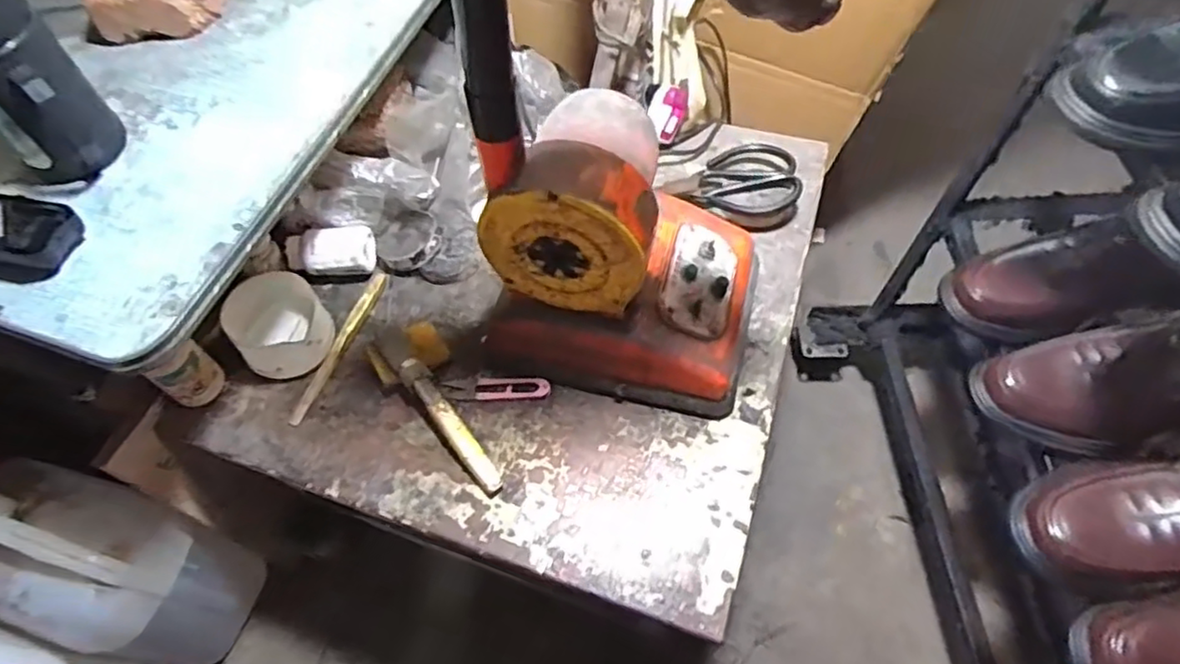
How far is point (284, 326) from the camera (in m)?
0.620
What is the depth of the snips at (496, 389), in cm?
62.9
